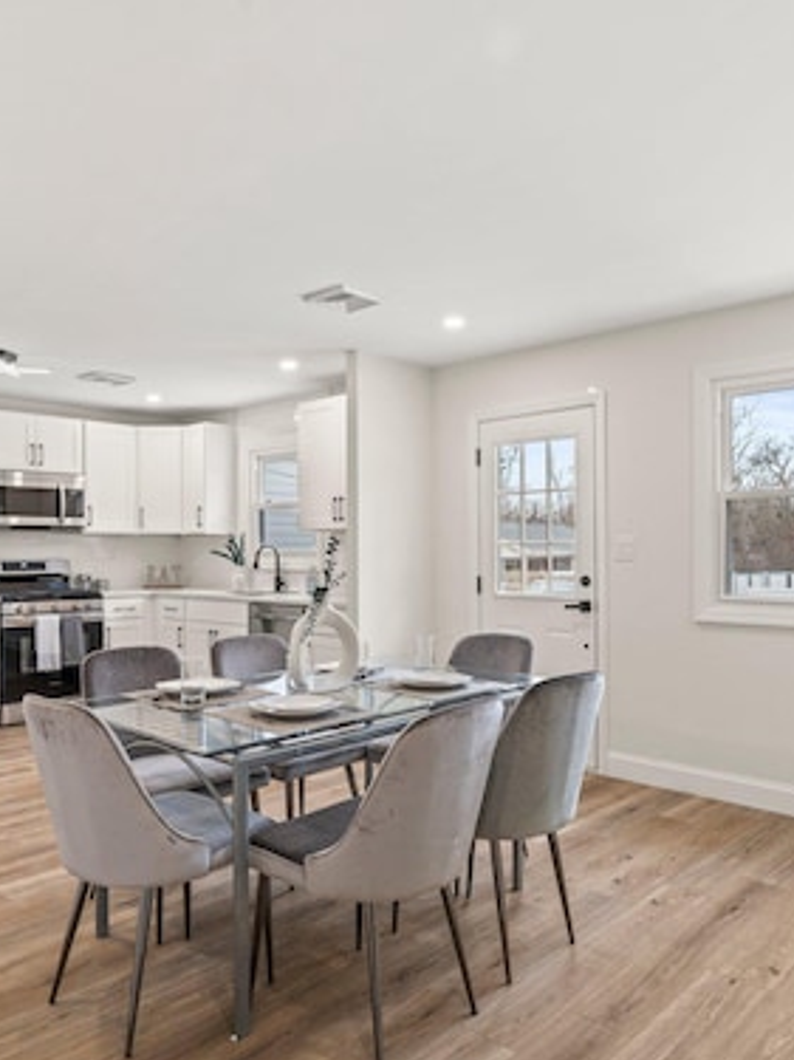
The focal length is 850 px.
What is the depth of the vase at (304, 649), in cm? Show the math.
Endpoints: (324, 605), (324, 691)
Physical size ≈ 30.9 cm
Apparent size = 691 - 605 = 86 px
Distance from the camera = focal length * physical size / apparent size = 850 * 30.9 / 86 = 305.4 cm
